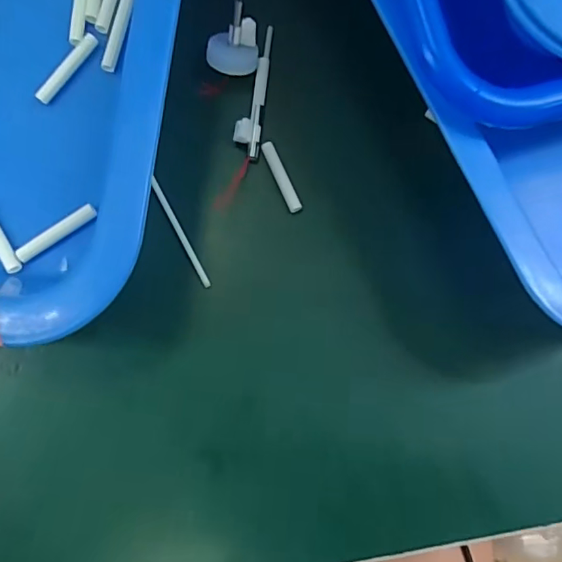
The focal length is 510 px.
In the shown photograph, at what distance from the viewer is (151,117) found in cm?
15.4

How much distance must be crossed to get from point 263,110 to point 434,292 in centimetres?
10.3

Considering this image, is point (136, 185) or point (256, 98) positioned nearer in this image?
point (136, 185)

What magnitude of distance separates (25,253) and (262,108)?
10.8 cm

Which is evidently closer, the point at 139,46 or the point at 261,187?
the point at 139,46

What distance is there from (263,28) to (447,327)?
0.485 ft

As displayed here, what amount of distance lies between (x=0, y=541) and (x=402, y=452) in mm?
156

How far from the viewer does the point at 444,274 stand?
0.207 metres

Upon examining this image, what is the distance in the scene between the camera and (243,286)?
8.22 inches

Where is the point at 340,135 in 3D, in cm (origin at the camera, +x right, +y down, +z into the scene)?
(2.5, -6.0, 21.2)

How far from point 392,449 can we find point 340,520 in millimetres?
33

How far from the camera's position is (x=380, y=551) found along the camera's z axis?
189 mm

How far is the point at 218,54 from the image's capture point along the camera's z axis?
20.8 centimetres

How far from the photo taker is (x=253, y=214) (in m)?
0.210

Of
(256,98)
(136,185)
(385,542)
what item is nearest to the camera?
(136,185)

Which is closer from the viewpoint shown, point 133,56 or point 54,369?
point 133,56

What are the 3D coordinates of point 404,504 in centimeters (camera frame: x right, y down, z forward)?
(4.7, 8.5, 19.4)

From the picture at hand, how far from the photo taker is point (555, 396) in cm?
20.7

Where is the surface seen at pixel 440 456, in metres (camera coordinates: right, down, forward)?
(0.062, 0.069, 0.199)

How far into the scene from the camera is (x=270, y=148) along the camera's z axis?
8.22 inches

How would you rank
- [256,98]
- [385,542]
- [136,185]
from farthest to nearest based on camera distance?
[256,98]
[385,542]
[136,185]

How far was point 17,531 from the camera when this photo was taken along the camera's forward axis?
0.194 meters

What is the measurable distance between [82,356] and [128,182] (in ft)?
0.278
